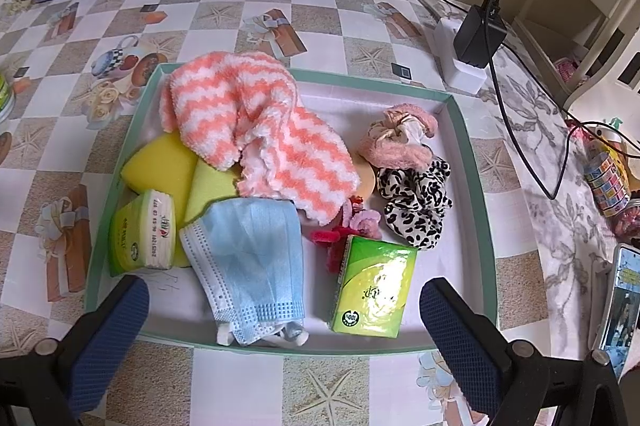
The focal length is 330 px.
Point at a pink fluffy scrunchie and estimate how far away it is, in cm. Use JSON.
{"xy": [391, 142], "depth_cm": 21.4}
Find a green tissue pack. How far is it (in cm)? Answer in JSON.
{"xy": [374, 284], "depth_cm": 19.3}
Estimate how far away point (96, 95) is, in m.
0.30
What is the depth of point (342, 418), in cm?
17.8
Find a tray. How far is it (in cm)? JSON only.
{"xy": [344, 101], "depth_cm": 30.4}
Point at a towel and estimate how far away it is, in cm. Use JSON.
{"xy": [235, 106], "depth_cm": 22.9}
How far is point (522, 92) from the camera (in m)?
0.36
